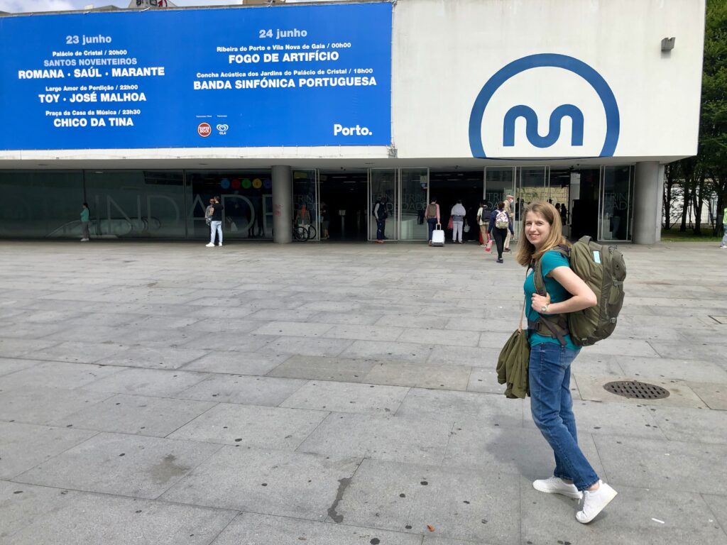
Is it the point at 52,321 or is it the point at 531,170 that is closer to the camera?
the point at 52,321

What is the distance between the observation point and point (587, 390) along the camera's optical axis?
5082mm

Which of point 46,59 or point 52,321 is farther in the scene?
point 46,59

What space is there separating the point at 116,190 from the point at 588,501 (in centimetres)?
2432

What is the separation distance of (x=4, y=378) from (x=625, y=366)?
6.00 m

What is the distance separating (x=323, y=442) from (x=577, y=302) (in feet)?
6.80

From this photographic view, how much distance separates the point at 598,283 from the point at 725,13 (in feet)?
99.5

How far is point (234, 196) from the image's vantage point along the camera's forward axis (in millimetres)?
23266

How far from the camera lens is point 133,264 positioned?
14.6 meters

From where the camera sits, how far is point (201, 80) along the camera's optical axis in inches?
749

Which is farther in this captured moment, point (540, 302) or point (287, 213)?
point (287, 213)

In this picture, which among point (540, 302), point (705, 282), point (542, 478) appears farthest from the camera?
point (705, 282)

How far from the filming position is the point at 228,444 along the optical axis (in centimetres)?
401

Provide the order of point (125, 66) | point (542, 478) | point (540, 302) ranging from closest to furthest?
point (540, 302) < point (542, 478) < point (125, 66)

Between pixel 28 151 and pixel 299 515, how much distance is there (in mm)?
20769

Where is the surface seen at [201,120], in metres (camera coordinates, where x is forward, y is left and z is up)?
(19.02, 5.29, 4.95)

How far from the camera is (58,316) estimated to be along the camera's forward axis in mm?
8273

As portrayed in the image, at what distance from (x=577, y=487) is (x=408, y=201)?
1927 cm

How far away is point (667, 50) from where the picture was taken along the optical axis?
17.3 metres

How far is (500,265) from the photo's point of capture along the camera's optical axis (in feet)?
47.0

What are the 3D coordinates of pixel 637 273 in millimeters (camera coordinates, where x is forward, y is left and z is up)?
(12695, -5963, -23)

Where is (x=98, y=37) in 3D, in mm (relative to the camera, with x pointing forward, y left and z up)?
(19188, 8731, 7726)

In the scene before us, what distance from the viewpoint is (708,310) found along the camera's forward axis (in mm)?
8617
